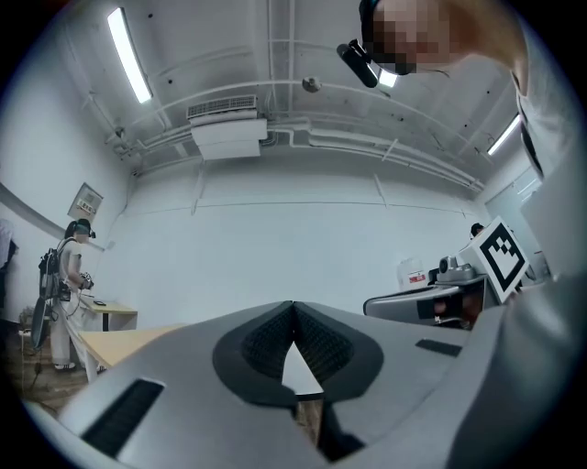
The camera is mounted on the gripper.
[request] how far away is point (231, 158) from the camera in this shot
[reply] 212.9 cm
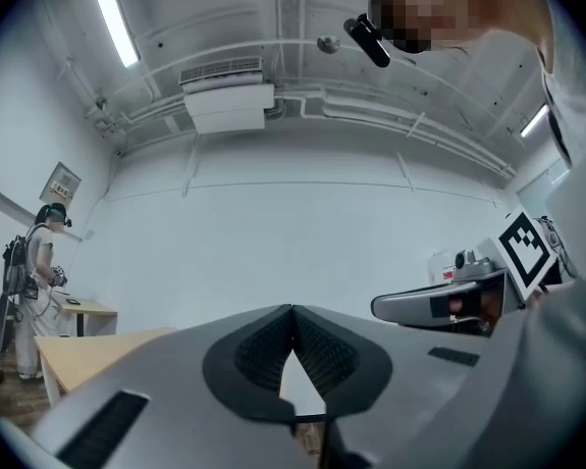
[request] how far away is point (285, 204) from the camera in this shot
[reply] 147.1 cm
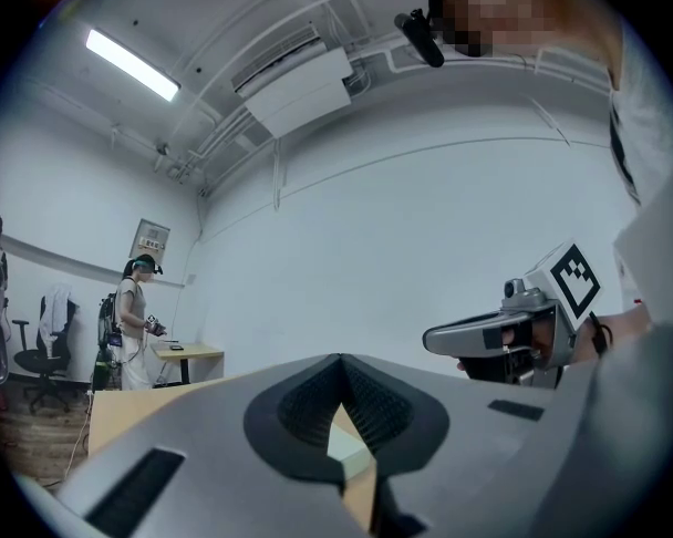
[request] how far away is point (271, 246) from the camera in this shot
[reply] 139.2 cm
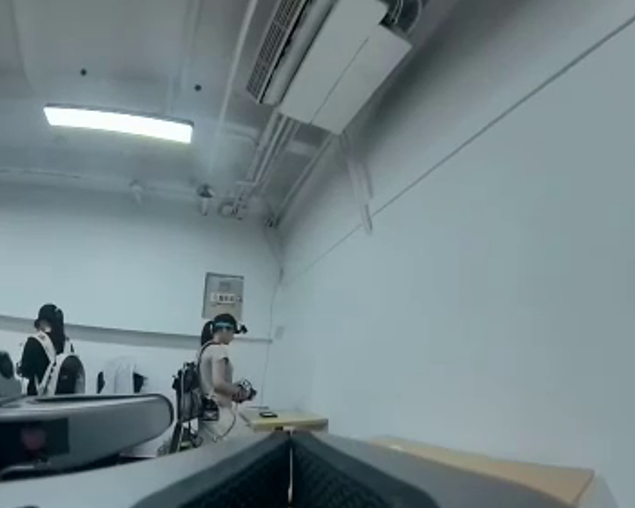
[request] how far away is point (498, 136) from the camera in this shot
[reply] 116.5 cm
